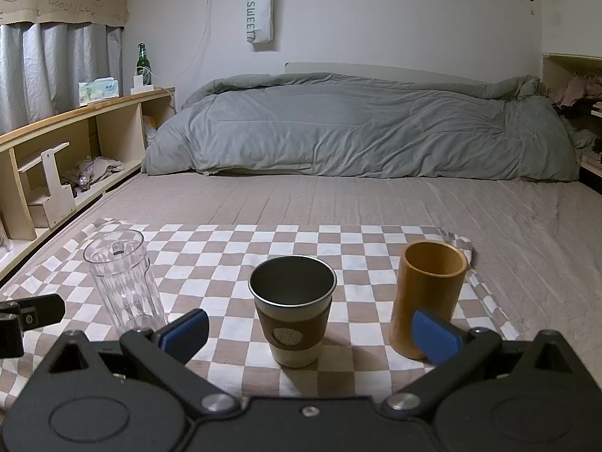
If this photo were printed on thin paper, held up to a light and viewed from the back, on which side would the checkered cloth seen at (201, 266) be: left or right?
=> Right.
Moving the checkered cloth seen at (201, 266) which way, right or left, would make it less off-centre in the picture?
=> Right.
